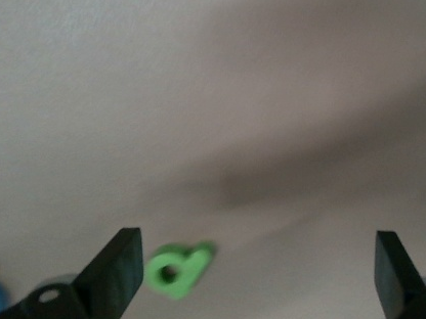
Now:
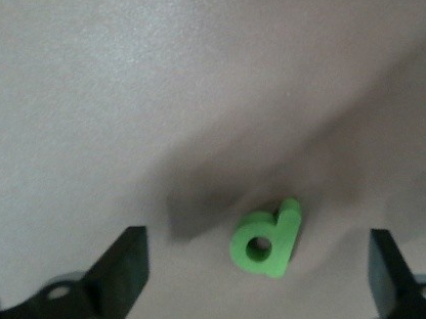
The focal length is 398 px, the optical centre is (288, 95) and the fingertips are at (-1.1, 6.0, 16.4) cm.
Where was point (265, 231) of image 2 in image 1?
[178, 262]
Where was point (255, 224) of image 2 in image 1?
[172, 255]
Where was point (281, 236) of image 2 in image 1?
[189, 269]
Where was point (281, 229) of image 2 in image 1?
[191, 264]
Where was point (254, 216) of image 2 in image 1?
[173, 247]
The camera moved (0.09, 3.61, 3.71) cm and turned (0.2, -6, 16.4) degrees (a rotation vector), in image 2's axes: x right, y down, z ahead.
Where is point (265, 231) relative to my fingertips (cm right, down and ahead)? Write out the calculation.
In image 1: (178, 262)
Lens distortion: small
Without the rotation = (178, 262) rotated by (-0.2, 6, -16.4) degrees = (272, 279)
Disparity in y = 279 - 231 = 48 px
Pixels from centre = 279 - 95 = 184 px
Depth = (focal length * move down - pixels from centre * move ahead) / disparity = (398 * 3.61 - 184 * 3.71) / 48 = (1436.78 - 682.64) / 48 = 754.14 / 48 = 15.7 cm
Right of the camera = (x - centre x) * depth / focal length = (265 - 288) * 15.7 / 398 = -0.9 cm
Down from the camera = (y - centre y) * depth / focal length = (231 - 95) * 15.7 / 398 = 5.4 cm
From the fingertips = (right, down, depth) - fingertips = (-0.9, 5.4, 15.7) - (-1.1, 6.0, 16.4) = (0.2, -0.6, -0.7) cm
Between the fingers? yes
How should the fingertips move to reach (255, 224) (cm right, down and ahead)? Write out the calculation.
In image 1: (172, 255)
Lens distortion: small
Without the rotation = (172, 255) rotated by (-0.2, 6, -16.4) degrees = (264, 274)
Disparity in y = 274 - 224 = 50 px
Pixels from centre = 274 - 95 = 179 px
Depth = (focal length * move down - pixels from centre * move ahead) / disparity = (398 * 3.61 - 179 * 3.71) / 50 = (1436.78 - 664.09) / 50 = 772.69 / 50 = 15.5 cm
Right of the camera = (x - centre x) * depth / focal length = (255 - 288) * 15.5 / 398 = -1.3 cm
Down from the camera = (y - centre y) * depth / focal length = (224 - 95) * 15.5 / 398 = 5.0 cm
From the fingertips = (right, down, depth) - fingertips = (-1.3, 5.0, 15.5) - (-1.1, 6.0, 16.4) = (-0.2, -1.0, -0.9) cm
Between the fingers? maybe
